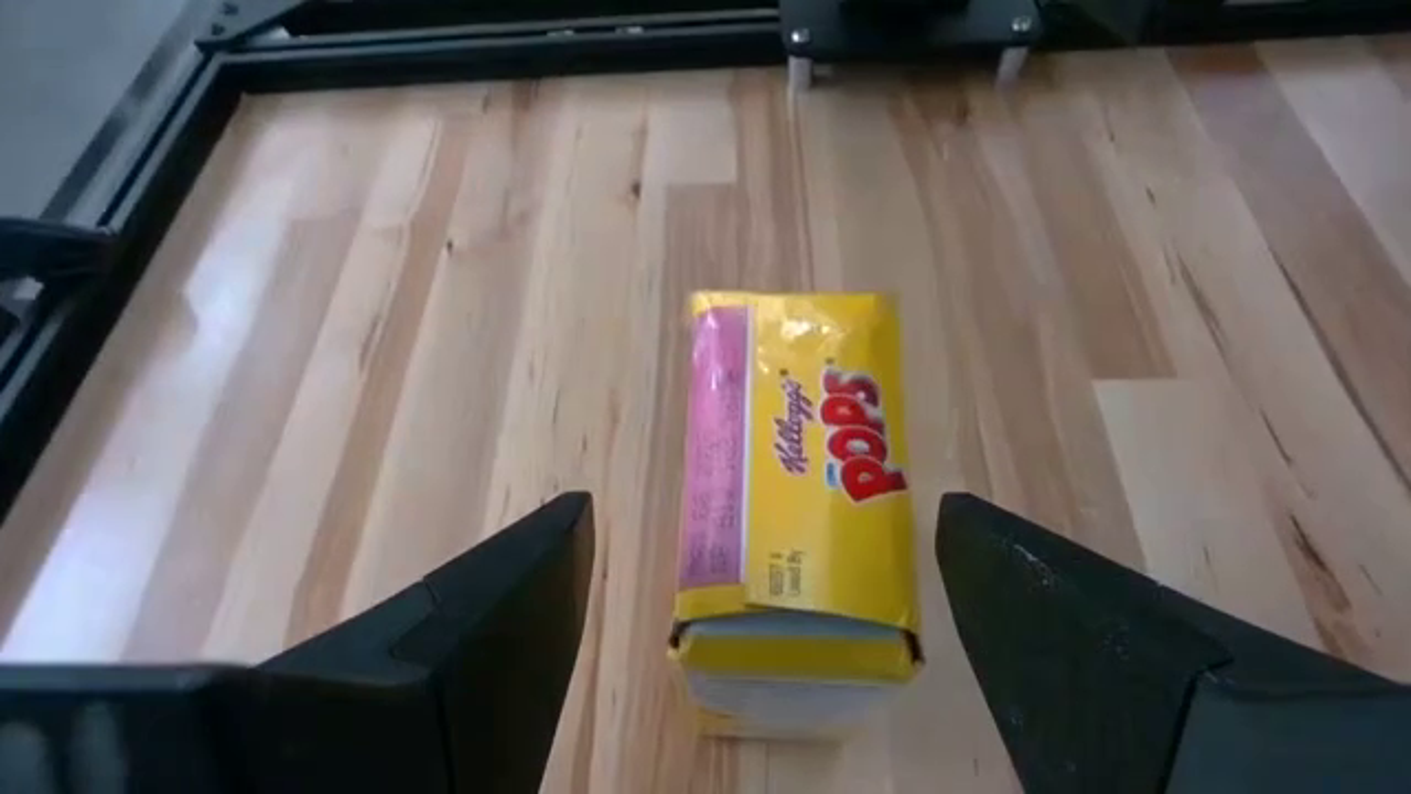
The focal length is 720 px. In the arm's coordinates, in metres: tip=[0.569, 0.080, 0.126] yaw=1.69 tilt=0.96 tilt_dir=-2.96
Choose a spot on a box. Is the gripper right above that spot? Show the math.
Box: pixel (799, 497)
Spot straight below the gripper: (776, 531)
Gap right in the picture ≈ 0.004 m
Gap up in the picture ≈ 0.006 m
Picture right, in the arm's axes = (cos(yaw), sin(yaw)) = (cos(1.69), sin(1.69)) = (-0.119, 0.993)
Picture up, in the arm's axes = (-sin(yaw), cos(yaw)) = (-0.993, -0.119)
Move = gap right × picture right + gap up × picture up = 0.004 × (-0.119, 0.993) + 0.006 × (-0.993, -0.119) = (-0.006, 0.003) m
Target = tip + move = (0.569, 0.080) + (-0.006, 0.003) = (0.563, 0.083) m
Length of the move = √((-0.006)² + 0.003²) = 0.007 m
Lined up (within 0.02 m)? 0.007 < 0.02, so yes
